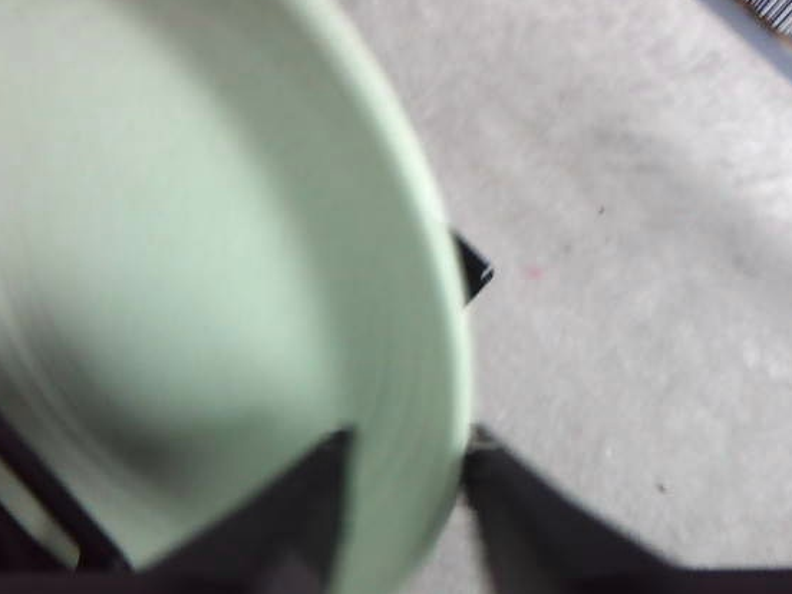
Query: What offset, measured in the gripper's frame, separates the fingertips from the green plate near (x=200, y=263)?
A. right: 5 cm, up: 3 cm and forward: 4 cm
B. right: 5 cm, down: 3 cm and forward: 4 cm
C. left: 5 cm, down: 3 cm and forward: 4 cm
D. left: 5 cm, up: 3 cm and forward: 4 cm
Result: D
